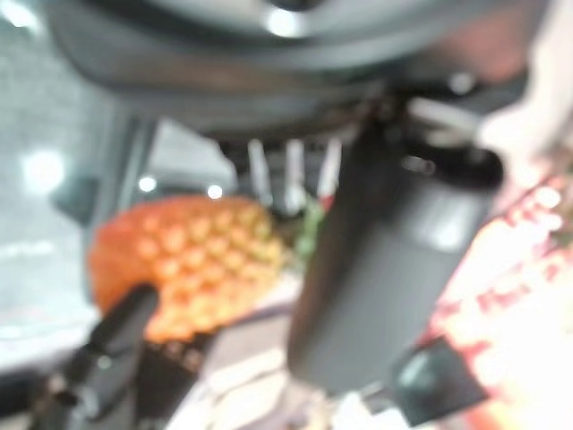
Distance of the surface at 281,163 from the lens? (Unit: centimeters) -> 14.5 cm
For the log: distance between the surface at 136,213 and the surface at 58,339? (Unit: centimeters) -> 52.6 cm
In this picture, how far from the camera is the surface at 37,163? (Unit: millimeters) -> 254 mm
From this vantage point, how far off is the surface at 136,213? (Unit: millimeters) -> 166 mm
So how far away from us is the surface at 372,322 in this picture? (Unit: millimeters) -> 63 mm
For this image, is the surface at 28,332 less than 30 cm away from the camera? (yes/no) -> No
